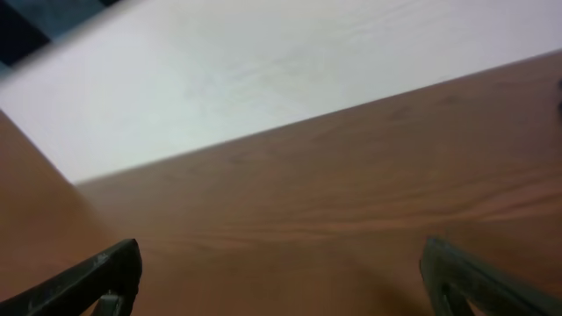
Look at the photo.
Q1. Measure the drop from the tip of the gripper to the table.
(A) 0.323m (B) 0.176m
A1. B

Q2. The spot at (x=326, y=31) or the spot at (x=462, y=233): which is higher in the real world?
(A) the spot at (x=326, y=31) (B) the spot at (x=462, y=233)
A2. A

